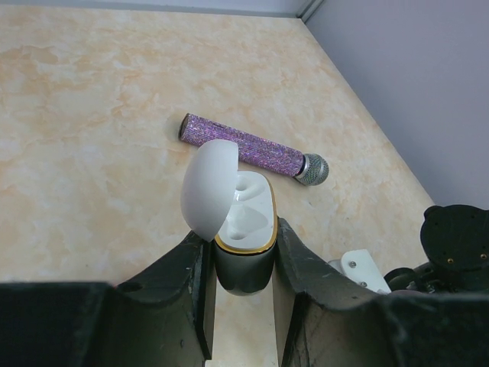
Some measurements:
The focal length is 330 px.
Length of the charging case? In centimeters, please.
=> 5.1cm.
Which is nearer to the camera, would you say: the purple glitter microphone or the charging case?
=> The charging case.
